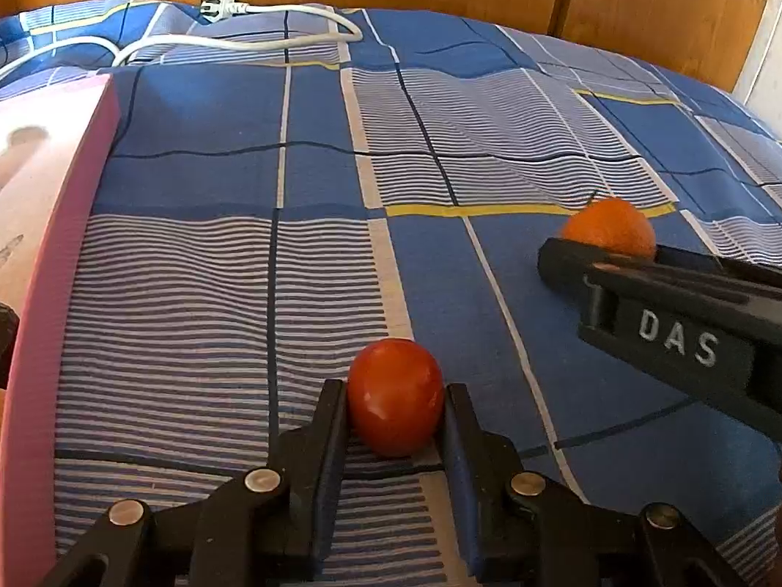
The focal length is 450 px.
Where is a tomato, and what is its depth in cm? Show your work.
Position in the image: (393, 384)
Opposite edges: (395, 338), (395, 456)
Size in the image = 456 - 338 = 118 px
Real size ≈ 3.0 cm
Distance = focal length * real size / size in the image = 450 * 3.0 / 118 = 11.4 cm
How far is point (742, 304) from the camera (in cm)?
6.3
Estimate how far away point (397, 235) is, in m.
0.17
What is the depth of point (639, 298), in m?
0.08
